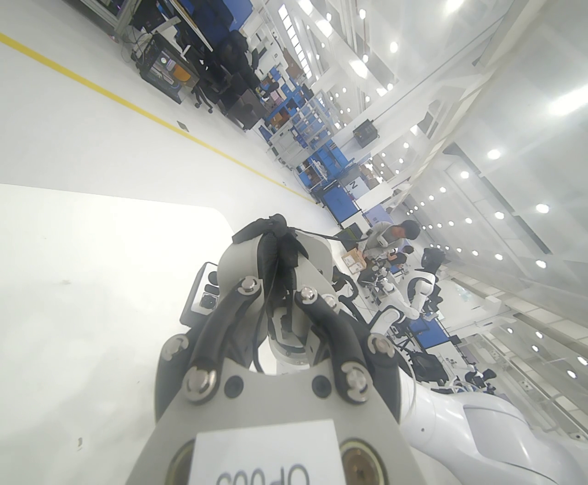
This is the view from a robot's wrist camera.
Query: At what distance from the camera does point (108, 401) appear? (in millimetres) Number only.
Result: 278
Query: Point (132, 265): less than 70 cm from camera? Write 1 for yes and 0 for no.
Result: 1
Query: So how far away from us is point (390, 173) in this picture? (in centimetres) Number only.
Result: 692.6
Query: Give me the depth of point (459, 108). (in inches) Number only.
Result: 184.0
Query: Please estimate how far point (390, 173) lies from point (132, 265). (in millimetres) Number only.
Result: 7969
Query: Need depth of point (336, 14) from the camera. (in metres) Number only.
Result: 4.967
